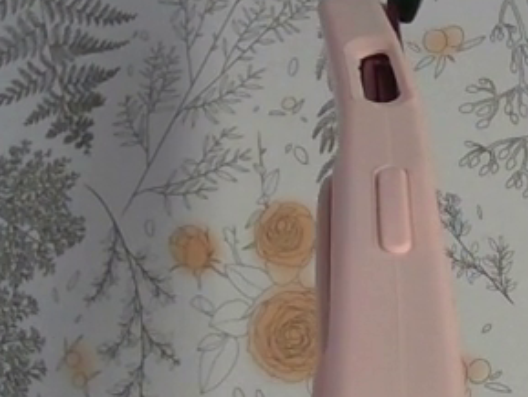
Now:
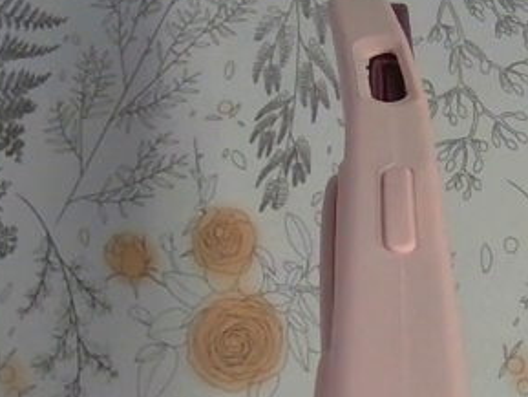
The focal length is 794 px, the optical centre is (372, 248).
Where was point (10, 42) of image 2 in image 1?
[80, 38]
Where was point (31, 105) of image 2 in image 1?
[101, 99]
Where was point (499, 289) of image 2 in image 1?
out of view
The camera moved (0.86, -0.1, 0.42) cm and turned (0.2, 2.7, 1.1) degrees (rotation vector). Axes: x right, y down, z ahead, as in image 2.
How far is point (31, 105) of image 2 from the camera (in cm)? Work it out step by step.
Match in image 1: (101, 99)
Lens distortion: small
Corrected for the turn = (101, 99) rotated by (-0.2, -2.7, -1.1) degrees = (56, 105)
Parallax in x = 56 - 31 = 25 px
Pixels from centre = 56 - 372 = -316 px
Depth = (focal length * move right - pixels from centre * move ahead) / parallax = (794 * 0.86 - (-316) * 0.42) / 25 = (682.84 - (-132.72)) / 25 = 815.56 / 25 = 32.6 cm
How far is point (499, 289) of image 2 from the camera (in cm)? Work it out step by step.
Match in image 1: out of view, so can't triangulate
Estimated depth: about 31.6 cm
